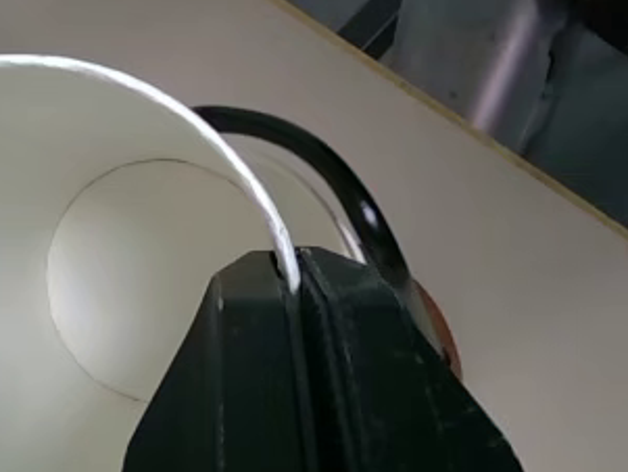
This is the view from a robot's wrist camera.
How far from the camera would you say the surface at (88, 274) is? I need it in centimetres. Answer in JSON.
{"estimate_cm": 15.2}
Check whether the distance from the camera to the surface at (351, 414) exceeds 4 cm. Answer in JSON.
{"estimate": true}
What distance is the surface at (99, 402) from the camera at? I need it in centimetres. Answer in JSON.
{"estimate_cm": 15.2}
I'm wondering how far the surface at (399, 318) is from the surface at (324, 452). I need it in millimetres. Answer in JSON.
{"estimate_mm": 14}
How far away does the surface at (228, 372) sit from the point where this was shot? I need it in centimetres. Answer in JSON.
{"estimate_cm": 6.8}
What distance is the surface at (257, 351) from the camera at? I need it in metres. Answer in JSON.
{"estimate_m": 0.071}
